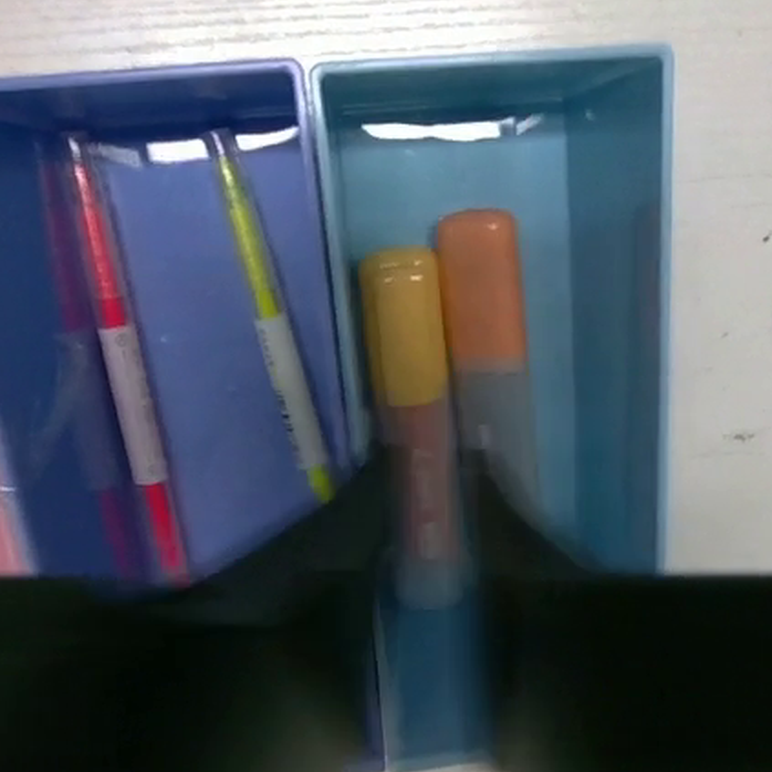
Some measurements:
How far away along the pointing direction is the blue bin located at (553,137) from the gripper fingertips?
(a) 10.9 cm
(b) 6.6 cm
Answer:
(a) 10.9 cm
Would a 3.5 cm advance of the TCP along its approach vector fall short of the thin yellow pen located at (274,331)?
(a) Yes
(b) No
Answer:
(a) Yes
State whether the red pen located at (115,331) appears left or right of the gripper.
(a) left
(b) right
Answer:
(a) left
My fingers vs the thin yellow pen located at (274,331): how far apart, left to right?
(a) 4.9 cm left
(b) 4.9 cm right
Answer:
(a) 4.9 cm left
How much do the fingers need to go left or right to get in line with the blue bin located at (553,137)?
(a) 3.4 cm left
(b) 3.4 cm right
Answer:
(b) 3.4 cm right
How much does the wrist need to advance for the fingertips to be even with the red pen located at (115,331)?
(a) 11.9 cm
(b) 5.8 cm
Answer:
(b) 5.8 cm
